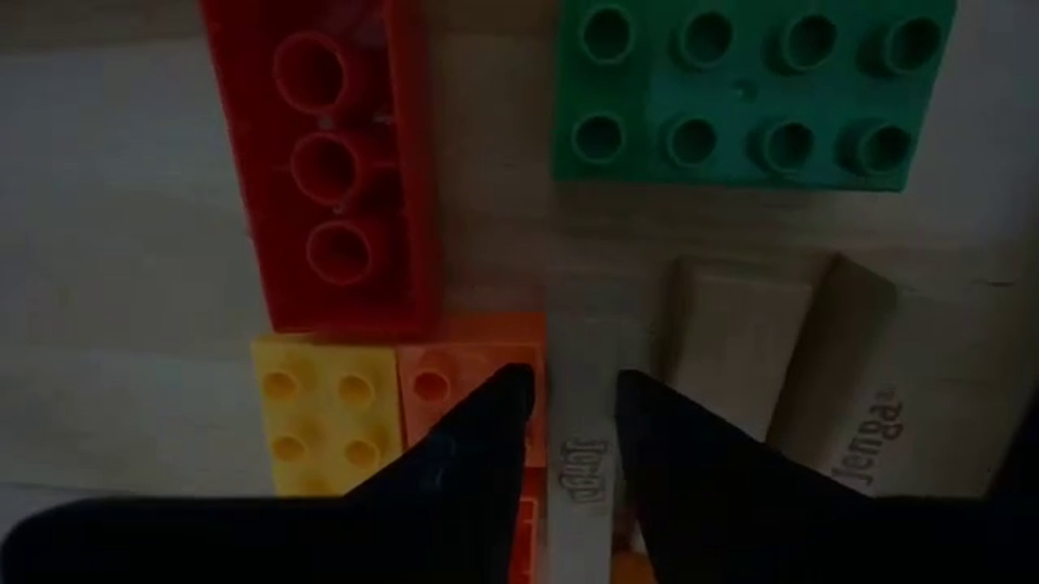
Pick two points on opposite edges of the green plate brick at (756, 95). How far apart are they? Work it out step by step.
Actual size: about 5.9 cm
Edges: (557, 95), (929, 95)
Size in the image = 929 - 557 = 372 px
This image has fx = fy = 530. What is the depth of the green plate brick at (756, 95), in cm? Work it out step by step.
Depth = focal length * actual size / size in the image = 530 * 5.9 / 372 = 8.4 cm
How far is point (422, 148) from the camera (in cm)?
9.7
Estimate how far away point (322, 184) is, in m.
0.09
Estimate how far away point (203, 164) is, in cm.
11.0
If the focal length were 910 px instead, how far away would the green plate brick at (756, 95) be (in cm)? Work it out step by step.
Depth = focal length * actual size / size in the image = 910 * 5.9 / 372 = 14.4 cm
